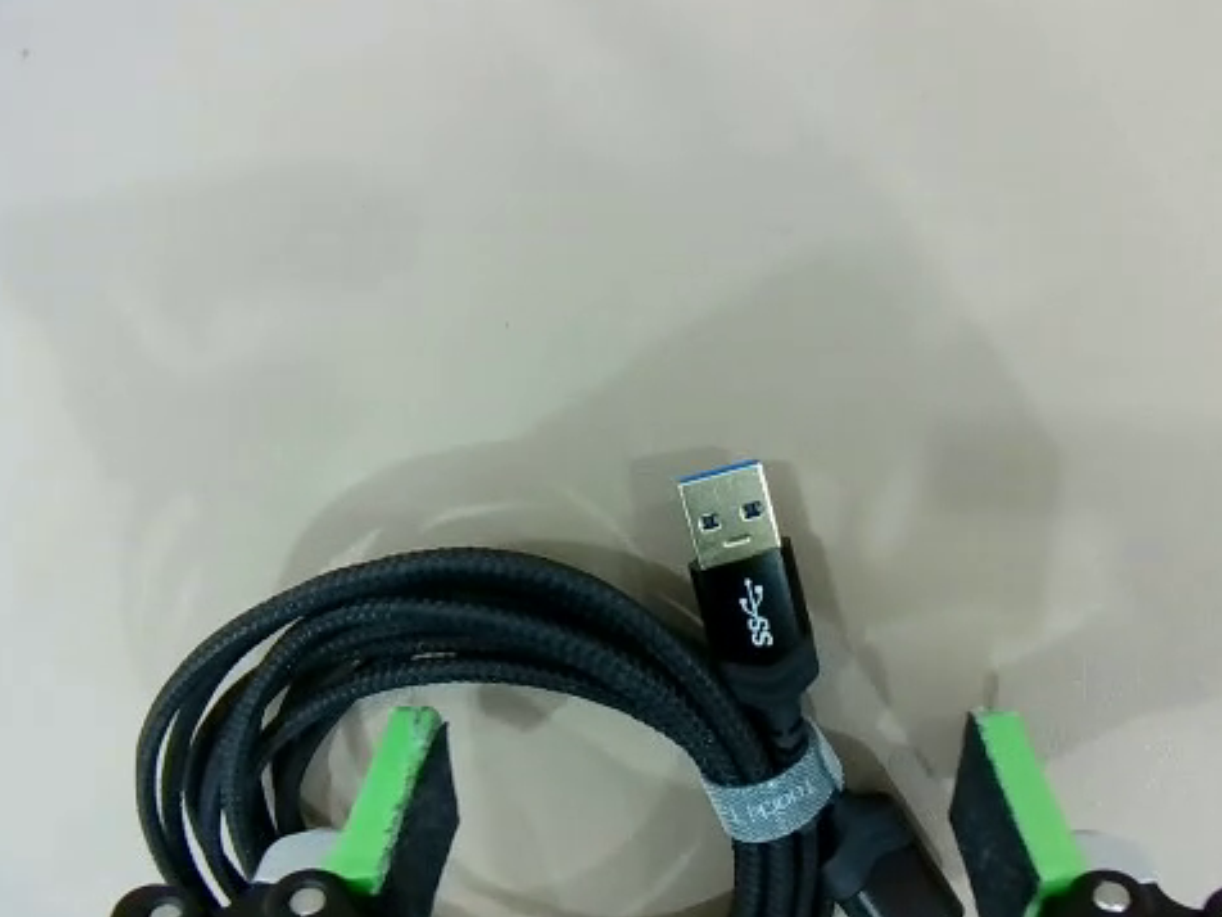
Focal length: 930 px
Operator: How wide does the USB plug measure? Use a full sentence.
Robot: From the image, the width of the USB plug is estimated at 1.4 cm.
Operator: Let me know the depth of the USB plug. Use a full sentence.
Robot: The USB plug appears at a camera distance of 12.7 cm.
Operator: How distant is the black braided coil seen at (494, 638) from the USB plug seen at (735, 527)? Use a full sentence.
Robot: The USB plug and the black braided coil are 3.9 cm apart.
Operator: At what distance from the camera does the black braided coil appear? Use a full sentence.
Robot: The estimated depth of the black braided coil from the camera is 13.4 cm.
